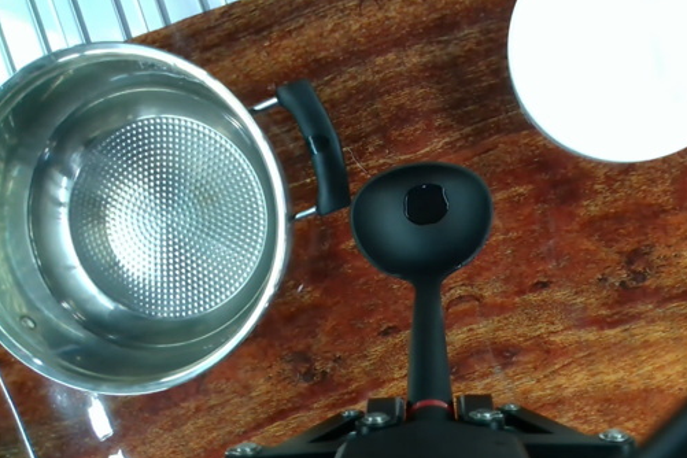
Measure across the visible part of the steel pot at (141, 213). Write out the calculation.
Real size ≈ 26.5 cm
Opposite edges: (170, 54), (170, 387)
Apparent size = 387 - 54 = 333 px
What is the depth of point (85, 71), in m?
0.517
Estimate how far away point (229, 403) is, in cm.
61.0
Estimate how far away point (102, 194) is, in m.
0.584
